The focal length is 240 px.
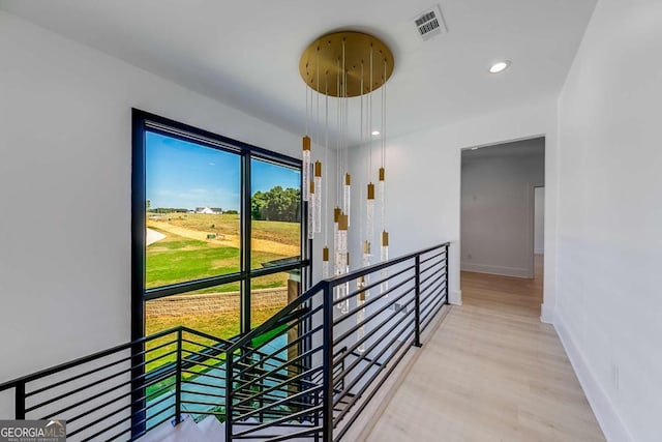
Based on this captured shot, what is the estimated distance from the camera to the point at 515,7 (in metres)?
1.69

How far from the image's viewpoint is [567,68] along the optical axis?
239cm

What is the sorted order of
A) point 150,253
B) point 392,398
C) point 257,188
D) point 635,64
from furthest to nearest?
point 257,188 > point 150,253 > point 392,398 > point 635,64

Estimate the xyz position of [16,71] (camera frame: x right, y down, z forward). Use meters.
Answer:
(-2.22, -1.05, 1.72)

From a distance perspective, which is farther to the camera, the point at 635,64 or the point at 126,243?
the point at 126,243

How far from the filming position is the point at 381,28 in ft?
6.10

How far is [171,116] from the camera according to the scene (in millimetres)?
2588

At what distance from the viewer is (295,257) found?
4266 millimetres

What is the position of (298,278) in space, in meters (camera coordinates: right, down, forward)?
(-0.58, 1.03, 4.33)

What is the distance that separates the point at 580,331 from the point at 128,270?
13.0 feet

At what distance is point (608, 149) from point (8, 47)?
4035 millimetres

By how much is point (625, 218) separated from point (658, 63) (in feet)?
2.40

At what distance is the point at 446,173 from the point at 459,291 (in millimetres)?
1826

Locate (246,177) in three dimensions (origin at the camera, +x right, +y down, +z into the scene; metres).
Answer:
(-1.18, -0.61, 3.41)

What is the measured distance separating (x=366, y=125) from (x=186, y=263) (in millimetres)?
3164

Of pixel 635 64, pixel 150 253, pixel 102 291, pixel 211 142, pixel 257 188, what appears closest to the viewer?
pixel 635 64

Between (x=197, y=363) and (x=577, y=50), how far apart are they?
14.8ft

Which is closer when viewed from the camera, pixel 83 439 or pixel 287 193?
pixel 83 439

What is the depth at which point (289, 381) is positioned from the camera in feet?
4.52

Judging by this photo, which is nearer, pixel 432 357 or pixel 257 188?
pixel 432 357

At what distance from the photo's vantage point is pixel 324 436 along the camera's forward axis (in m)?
1.31

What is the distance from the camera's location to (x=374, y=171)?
15.6 ft

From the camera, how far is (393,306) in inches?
169
